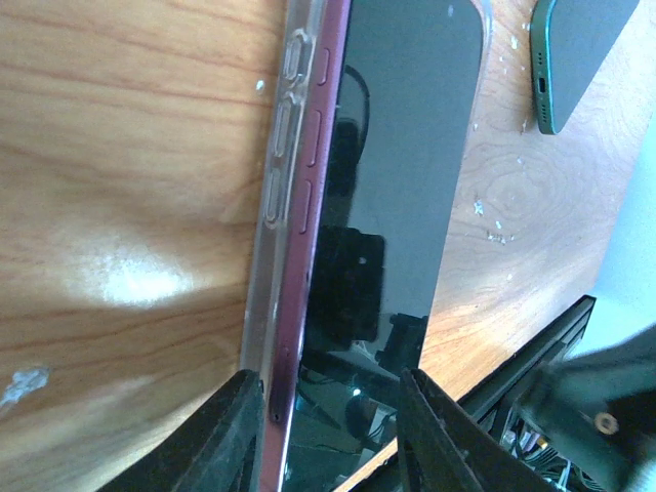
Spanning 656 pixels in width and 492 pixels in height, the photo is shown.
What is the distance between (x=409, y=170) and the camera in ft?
0.372

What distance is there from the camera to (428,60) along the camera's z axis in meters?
0.105

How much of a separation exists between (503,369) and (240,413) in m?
0.309

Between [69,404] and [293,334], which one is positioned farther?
[293,334]

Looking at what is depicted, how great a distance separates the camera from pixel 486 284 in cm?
23.0

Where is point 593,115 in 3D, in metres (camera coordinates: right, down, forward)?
(0.206, -0.101, 0.303)

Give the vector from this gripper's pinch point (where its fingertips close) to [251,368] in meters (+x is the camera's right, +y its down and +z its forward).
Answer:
(-0.020, -0.005, 0.005)

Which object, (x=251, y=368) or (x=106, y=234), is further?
(x=251, y=368)

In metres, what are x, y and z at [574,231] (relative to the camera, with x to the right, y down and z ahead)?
(0.234, -0.015, 0.372)

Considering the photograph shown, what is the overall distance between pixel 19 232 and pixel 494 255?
0.717 ft

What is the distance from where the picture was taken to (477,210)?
189 millimetres

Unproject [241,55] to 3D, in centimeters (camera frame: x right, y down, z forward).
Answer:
(-1.7, -3.8, 7.9)

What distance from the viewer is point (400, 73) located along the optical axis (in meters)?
0.098

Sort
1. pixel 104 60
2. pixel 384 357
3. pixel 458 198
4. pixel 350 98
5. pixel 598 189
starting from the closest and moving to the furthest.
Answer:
pixel 104 60
pixel 350 98
pixel 384 357
pixel 458 198
pixel 598 189

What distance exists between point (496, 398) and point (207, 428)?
29.9cm

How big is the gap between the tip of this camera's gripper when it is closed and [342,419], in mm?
35

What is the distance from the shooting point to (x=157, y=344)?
8.4 cm

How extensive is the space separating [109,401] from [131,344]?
12 mm

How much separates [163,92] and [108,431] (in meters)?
0.067

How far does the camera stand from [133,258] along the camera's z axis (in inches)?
2.96

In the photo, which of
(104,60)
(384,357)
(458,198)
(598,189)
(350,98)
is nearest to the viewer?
(104,60)

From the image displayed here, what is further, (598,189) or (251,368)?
(598,189)

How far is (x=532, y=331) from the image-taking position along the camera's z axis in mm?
365

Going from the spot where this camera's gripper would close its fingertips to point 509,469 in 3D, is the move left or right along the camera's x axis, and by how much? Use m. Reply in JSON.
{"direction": "right", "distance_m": 0.023}

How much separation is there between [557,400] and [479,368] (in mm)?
175

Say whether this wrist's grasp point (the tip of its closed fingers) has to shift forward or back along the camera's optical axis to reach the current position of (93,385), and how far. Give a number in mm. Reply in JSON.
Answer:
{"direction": "back", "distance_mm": 19}

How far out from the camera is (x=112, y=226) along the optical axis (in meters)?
0.071
